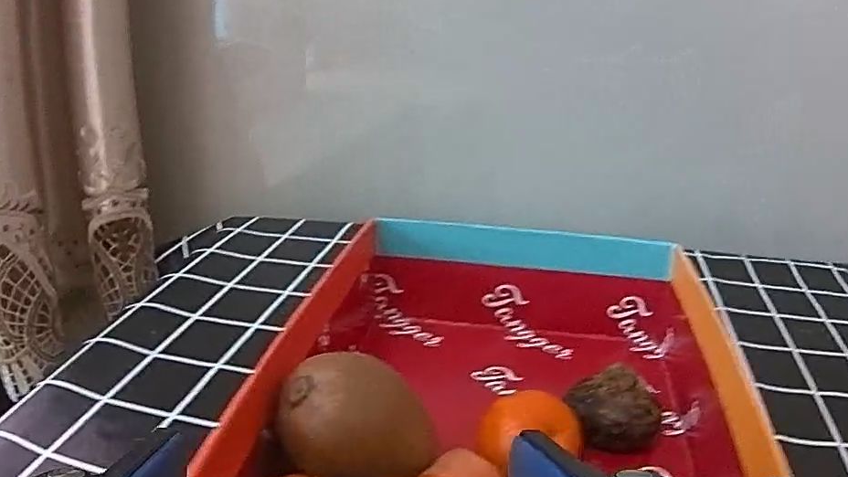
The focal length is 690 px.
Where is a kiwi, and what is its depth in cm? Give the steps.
Pixel: (352, 423)
Edge pixels: (281, 443), (419, 400)
Size in the image = sqrt((419 - 281)**2 + (443 - 400)**2) = 145 px
Real size ~ 4.9 cm
Distance from the camera = focal length * real size / size in the image = 690 * 4.9 / 145 = 23.3 cm
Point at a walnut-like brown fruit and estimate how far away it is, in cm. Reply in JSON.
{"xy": [616, 407], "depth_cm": 25.3}
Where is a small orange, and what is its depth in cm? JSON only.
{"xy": [524, 411], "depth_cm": 23.3}
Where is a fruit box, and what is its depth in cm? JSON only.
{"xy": [474, 312], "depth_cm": 36.6}
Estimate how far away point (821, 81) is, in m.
0.428
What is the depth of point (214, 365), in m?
0.338
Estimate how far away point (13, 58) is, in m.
0.469
